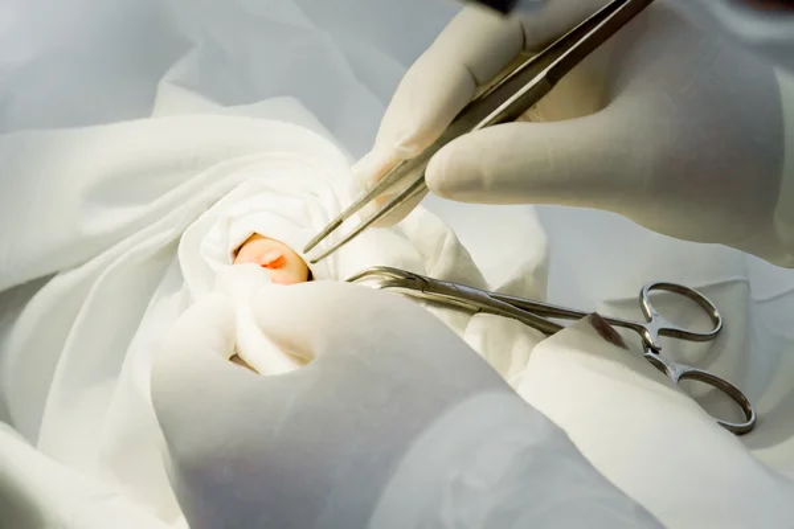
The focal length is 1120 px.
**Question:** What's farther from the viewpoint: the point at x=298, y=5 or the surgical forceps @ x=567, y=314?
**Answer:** the point at x=298, y=5

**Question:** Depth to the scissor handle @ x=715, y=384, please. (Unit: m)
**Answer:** approximately 0.331 m

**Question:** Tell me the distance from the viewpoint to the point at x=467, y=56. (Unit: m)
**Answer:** approximately 0.297 m

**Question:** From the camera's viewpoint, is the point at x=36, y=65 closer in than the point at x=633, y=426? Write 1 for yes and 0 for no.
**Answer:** 0

